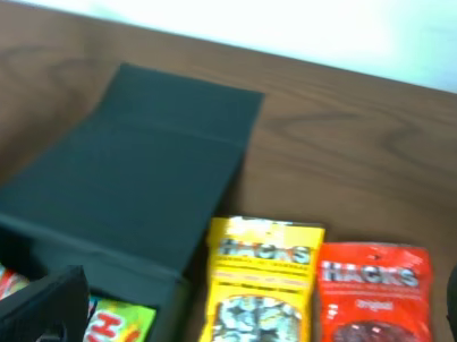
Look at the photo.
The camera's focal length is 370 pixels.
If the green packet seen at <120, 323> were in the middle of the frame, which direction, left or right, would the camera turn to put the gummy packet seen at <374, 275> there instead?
right
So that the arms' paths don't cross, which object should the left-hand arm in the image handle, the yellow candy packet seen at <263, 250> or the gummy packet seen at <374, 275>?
the yellow candy packet
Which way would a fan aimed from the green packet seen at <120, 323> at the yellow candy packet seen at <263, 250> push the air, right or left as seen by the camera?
right
